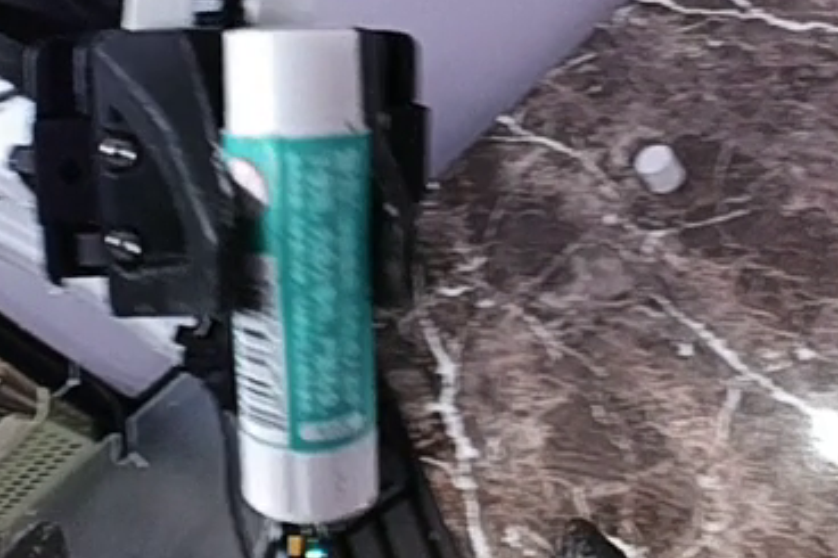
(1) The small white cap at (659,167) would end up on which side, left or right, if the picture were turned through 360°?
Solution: right
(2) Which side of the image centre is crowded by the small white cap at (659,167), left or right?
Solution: right
